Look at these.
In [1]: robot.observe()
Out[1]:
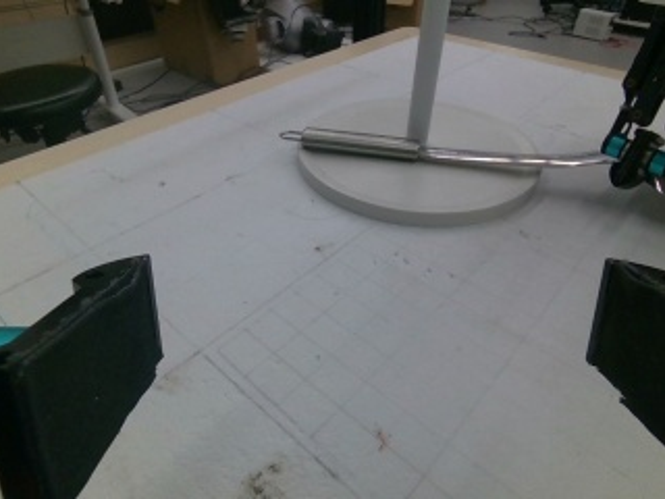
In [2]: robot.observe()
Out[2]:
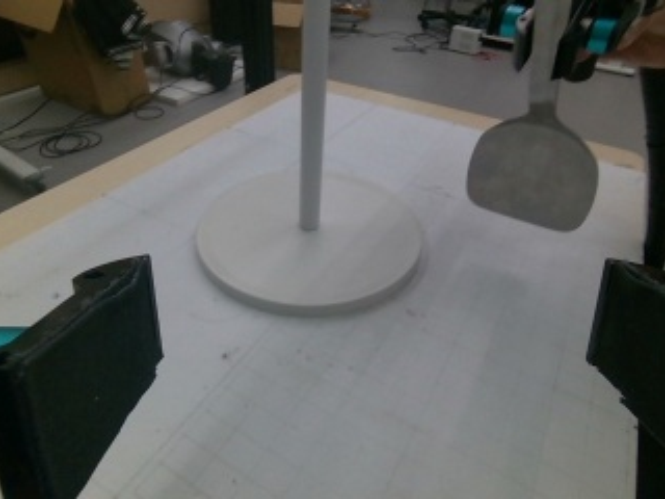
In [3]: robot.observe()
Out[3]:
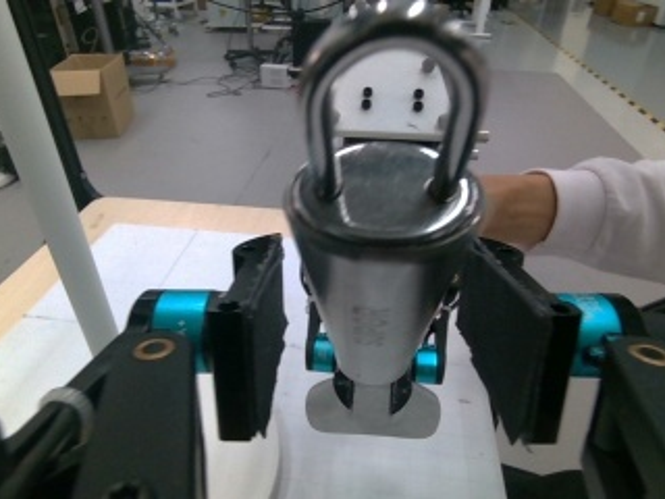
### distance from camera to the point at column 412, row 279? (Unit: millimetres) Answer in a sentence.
The depth of the point at column 412, row 279 is 101 mm.

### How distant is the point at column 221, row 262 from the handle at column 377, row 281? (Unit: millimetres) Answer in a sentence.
The handle at column 377, row 281 and the point at column 221, row 262 sit about 506 mm from each other.

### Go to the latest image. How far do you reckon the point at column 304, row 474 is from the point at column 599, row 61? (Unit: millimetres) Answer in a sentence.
distance from the point at column 304, row 474 to the point at column 599, row 61 is roughly 3965 mm

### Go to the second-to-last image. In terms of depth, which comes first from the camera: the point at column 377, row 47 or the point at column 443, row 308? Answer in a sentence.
Of the point at column 377, row 47 and the point at column 443, row 308, the camera is closer to the point at column 443, row 308.

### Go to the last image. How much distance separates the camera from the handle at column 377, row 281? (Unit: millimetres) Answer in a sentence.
Looking through the camera, the handle at column 377, row 281 is about 101 mm away.

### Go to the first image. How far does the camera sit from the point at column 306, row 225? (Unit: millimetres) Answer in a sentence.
From the lens, the point at column 306, row 225 is about 330 mm away.

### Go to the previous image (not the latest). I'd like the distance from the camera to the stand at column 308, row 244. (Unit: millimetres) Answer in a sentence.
The range from the camera to the stand at column 308, row 244 is 407 mm.

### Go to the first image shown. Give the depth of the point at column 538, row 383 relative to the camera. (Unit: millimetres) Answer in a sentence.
The point at column 538, row 383 sits 230 mm from the camera.

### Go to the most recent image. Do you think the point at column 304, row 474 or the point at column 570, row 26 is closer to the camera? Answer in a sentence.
Between the point at column 304, row 474 and the point at column 570, row 26, the one more in the foreground is the point at column 304, row 474.

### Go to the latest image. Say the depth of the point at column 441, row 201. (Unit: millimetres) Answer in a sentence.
The z-distance from the camera to the point at column 441, row 201 is 79 mm.

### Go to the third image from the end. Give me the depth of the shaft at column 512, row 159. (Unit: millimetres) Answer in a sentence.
The shaft at column 512, row 159 lies at roughly 374 mm from the camera.

